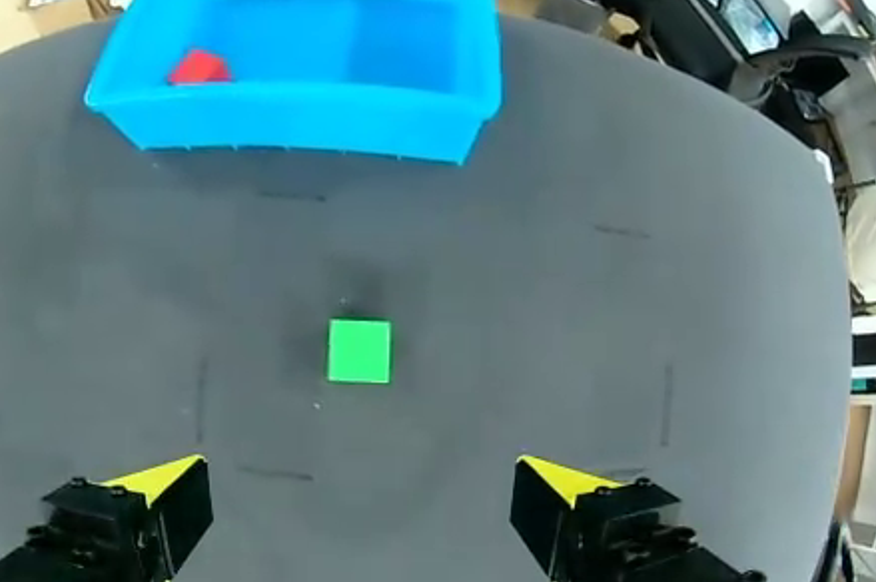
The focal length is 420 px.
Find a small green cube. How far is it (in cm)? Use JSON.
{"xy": [356, 349], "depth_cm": 19.9}
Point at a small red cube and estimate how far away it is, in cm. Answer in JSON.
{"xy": [196, 66], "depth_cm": 21.3}
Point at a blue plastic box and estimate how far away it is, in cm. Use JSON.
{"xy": [344, 122], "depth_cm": 20.6}
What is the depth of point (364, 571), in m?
0.212
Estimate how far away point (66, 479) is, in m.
0.210
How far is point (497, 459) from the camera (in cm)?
22.2
